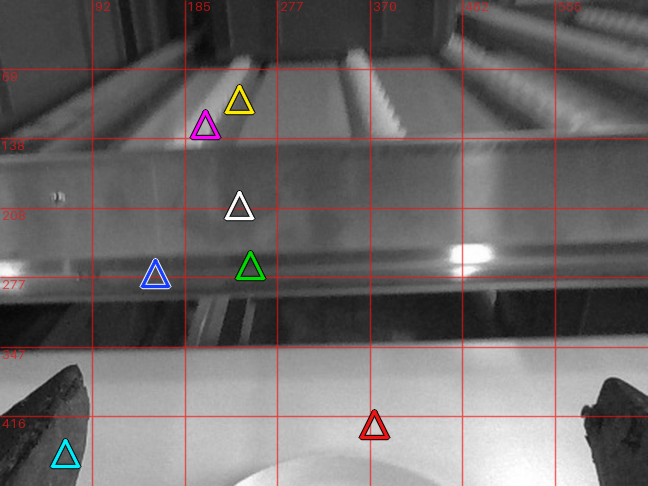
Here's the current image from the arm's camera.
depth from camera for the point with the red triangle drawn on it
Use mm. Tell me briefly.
Roughly 402 mm from the viewpoint.
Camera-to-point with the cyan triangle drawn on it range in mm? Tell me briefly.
Approximately 87 mm.
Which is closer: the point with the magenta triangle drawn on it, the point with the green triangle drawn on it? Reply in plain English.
Looks like the point with the green triangle drawn on it.
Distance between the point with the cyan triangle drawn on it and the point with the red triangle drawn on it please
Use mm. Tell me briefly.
Around 336 mm.
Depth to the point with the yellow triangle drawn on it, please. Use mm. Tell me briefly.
640 mm.
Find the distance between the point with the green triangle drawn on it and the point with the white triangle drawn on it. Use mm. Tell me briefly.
Roughly 48 mm in a straight line.
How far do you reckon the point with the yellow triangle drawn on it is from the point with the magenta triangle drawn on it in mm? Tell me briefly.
159 mm or so.
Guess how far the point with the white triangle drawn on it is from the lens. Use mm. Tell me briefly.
360 mm or so.
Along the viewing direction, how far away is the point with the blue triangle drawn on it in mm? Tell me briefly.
Around 391 mm.
